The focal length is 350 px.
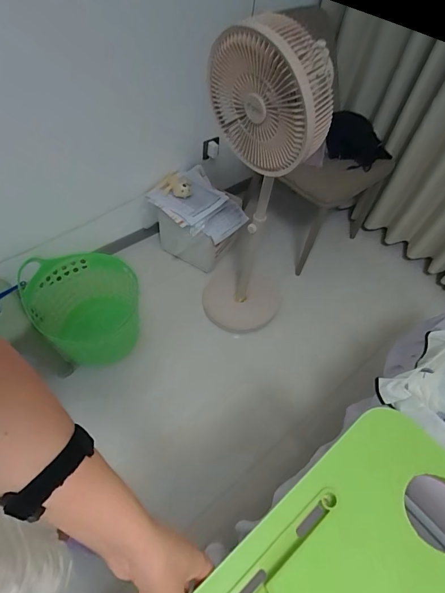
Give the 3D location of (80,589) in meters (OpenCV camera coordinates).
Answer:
(-0.373, 0.772, 0.932)

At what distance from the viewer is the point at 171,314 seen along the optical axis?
1.515 m

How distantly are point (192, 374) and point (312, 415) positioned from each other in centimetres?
49.1

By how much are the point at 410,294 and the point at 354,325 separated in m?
0.692

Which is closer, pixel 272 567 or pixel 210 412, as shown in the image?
pixel 272 567

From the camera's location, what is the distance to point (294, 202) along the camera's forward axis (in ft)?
4.918

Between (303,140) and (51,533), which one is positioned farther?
(303,140)

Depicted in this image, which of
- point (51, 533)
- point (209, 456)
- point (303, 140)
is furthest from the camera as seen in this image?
point (209, 456)

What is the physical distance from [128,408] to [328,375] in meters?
0.791

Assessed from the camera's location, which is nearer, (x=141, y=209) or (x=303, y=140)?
(x=303, y=140)

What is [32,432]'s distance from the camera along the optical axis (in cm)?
28.1

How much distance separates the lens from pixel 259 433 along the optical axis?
52.04 inches

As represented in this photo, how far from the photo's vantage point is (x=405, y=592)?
391 millimetres

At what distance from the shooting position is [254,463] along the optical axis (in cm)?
127.7

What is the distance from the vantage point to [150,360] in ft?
4.895

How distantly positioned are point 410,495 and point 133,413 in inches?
45.73

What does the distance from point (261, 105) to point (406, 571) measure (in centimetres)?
79.3

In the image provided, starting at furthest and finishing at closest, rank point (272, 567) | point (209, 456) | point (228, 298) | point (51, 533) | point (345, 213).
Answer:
point (345, 213) > point (228, 298) > point (209, 456) > point (51, 533) > point (272, 567)

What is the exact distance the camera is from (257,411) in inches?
53.21

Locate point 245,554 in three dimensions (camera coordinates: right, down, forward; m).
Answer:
(0.026, 0.290, 0.397)

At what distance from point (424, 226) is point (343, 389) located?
3.113ft

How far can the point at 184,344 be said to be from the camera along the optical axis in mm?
1480

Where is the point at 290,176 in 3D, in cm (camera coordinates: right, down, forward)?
(25.6, -45.5, 134.0)
